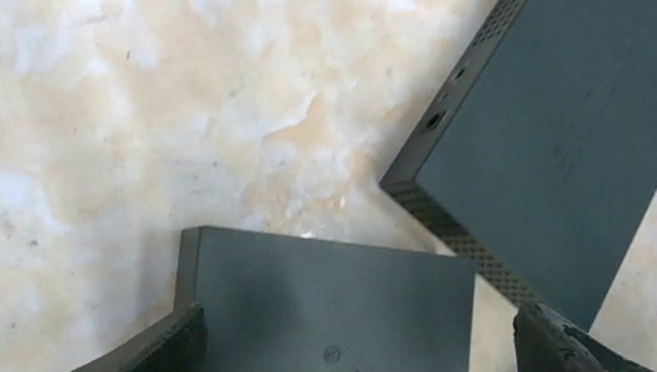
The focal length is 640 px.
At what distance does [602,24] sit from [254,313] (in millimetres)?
187

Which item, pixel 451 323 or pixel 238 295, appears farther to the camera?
pixel 451 323

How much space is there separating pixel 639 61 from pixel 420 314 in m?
0.15

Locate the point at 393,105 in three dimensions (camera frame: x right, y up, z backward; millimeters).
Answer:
(25, 30, -246)

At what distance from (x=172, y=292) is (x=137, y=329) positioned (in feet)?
0.05

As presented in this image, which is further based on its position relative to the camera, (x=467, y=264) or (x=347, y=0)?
(x=347, y=0)

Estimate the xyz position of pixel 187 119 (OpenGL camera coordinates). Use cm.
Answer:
(-4.5, 2.1, -21.3)

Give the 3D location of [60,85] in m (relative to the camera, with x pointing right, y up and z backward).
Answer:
(-0.080, 0.030, -0.198)

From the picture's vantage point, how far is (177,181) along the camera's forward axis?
20.9cm

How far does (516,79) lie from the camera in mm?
241

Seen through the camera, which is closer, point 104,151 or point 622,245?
point 104,151

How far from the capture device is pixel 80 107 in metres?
0.20

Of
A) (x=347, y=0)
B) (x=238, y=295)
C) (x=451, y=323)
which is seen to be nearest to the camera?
(x=238, y=295)

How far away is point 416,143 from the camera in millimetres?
236

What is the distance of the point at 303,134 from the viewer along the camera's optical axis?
229 mm

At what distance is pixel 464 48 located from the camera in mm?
263

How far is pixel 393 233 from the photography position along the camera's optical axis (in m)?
0.24

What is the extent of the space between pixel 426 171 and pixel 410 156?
15mm

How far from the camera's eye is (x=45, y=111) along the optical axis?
0.20m

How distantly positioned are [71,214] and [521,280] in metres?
0.15

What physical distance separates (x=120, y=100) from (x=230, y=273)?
0.218 ft

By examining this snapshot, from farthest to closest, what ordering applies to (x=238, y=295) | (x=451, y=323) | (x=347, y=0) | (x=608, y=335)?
(x=608, y=335) > (x=347, y=0) > (x=451, y=323) > (x=238, y=295)

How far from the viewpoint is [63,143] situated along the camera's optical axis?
196 mm
